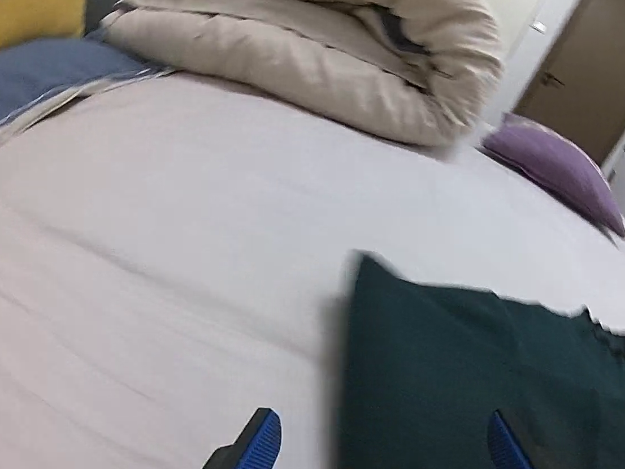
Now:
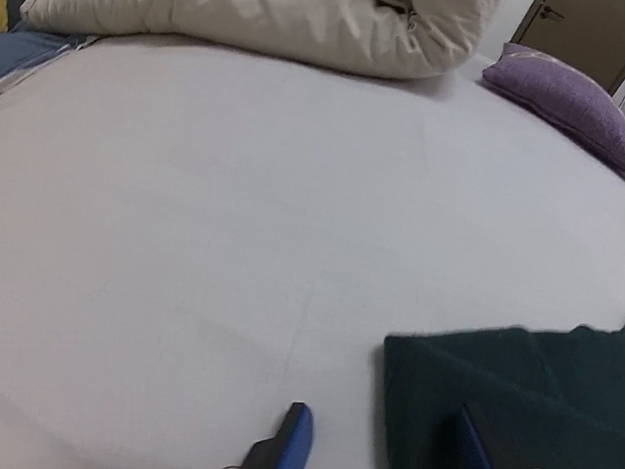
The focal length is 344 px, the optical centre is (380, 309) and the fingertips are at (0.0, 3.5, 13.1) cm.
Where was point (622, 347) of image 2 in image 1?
[570, 326]
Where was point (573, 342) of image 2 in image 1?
[528, 313]
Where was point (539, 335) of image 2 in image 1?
[503, 302]
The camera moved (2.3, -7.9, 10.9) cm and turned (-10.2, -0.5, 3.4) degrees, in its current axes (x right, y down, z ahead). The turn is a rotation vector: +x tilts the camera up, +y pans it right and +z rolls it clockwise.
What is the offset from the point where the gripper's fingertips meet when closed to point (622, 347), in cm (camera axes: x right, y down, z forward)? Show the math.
Match in image 1: (570, 326)
Lens distortion: too large to triangulate
Depth: about 20.0 cm
Right of the camera: about 17.2 cm
Down from the camera: about 2.7 cm
Offset = (right, down, depth) - fingertips = (17.2, 2.7, 20.0) - (0.0, 3.5, 13.1) = (17.2, -0.8, 6.9) cm
Between the fingers? no
